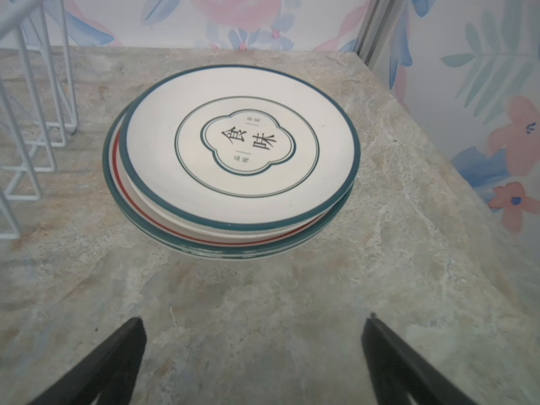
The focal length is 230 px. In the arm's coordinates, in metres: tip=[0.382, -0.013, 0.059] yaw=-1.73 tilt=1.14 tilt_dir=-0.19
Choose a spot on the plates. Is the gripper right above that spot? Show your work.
Plates: at (238, 147)
Spot straight below the gripper: (244, 350)
Error right in the picture ≈ -0.009 m
Error up in the picture ≈ 0.128 m
Picture right, in the arm's axes = (cos(yaw), sin(yaw)) = (cos(-1.73), sin(-1.73)) = (-0.159, -0.987)
Picture up, in the arm's axes = (-sin(yaw), cos(yaw)) = (0.987, -0.159)
Move = error right · picture right + error up · picture up = -0.009 · (-0.159, -0.987) + 0.128 · (0.987, -0.159) = (0.128, -0.011) m
New position = tip + move = (0.382, -0.013) + (0.128, -0.011) = (0.510, -0.024) m
Length of the move = √(0.128² + (-0.011)²) = 0.128 m
Lined up (within 0.02 m)? 0.128 ≥ 0.02, so no
